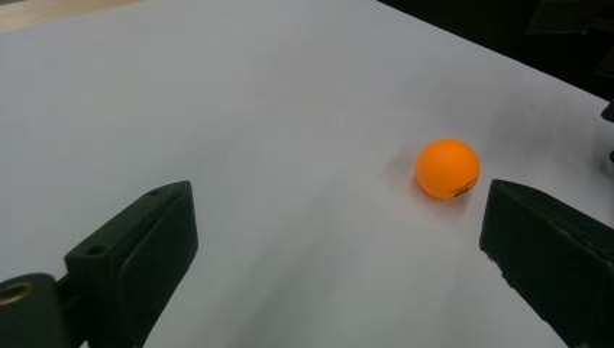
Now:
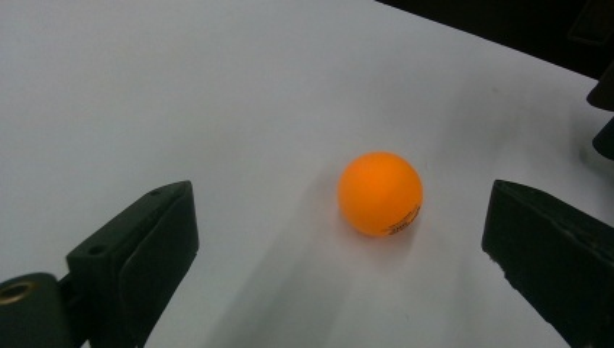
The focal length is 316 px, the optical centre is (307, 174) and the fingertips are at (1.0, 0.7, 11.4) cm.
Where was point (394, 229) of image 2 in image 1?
[458, 192]
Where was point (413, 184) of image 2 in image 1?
[473, 162]
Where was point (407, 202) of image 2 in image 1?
[468, 174]
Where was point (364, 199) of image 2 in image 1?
[438, 168]
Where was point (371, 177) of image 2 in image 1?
[443, 154]
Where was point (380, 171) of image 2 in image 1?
[449, 152]
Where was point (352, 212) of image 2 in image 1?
[425, 178]
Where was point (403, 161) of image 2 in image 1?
[467, 146]
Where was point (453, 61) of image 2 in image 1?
[498, 81]
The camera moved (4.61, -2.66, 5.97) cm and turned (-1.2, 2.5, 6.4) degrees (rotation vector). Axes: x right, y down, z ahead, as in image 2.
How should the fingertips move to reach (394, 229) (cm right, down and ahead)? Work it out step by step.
In image 1: (458, 192)
Lens distortion: small
Without the rotation = (458, 192) rotated by (1.2, -2.5, -6.4) degrees = (442, 169)
Shift in y = 169 - 229 = -60 px
Pixels from centre = 169 - 174 = -5 px
Depth = (focal length * move down - pixels from centre * move ahead) / shift = (316 * (-2.66) - (-5) * 5.97) / (-60) = (-840.56 - (-29.85)) / (-60) = -810.71 / (-60) = 13.5 cm
Right of the camera = (x - centre x) * depth / focal length = (394 - 307) * 13.5 / 316 = 3.7 cm
Down from the camera = (y - centre y) * depth / focal length = (229 - 174) * 13.5 / 316 = 2.3 cm
From the fingertips = (right, down, depth) - fingertips = (3.7, 2.3, 13.5) - (1.0, 0.7, 11.4) = (2.7, 1.6, 2.1) cm
Is that point where the fingertips would close? no
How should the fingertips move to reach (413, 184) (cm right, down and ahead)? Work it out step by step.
In image 1: (473, 162)
Lens distortion: small
Without the rotation = (473, 162) rotated by (1.2, -2.5, -6.4) degrees = (453, 138)
Shift in y = 138 - 184 = -46 px
Pixels from centre = 138 - 174 = -36 px
Depth = (focal length * move down - pixels from centre * move ahead) / shift = (316 * (-2.66) - (-36) * 5.97) / (-46) = (-840.56 - (-214.92)) / (-46) = -625.64 / (-46) = 13.6 cm
Right of the camera = (x - centre x) * depth / focal length = (413 - 307) * 13.6 / 316 = 4.6 cm
Down from the camera = (y - centre y) * depth / focal length = (184 - 174) * 13.6 / 316 = 0.4 cm
From the fingertips = (right, down, depth) - fingertips = (4.6, 0.4, 13.6) - (1.0, 0.7, 11.4) = (3.6, -0.3, 2.2) cm
Is that point where the fingertips would close? no
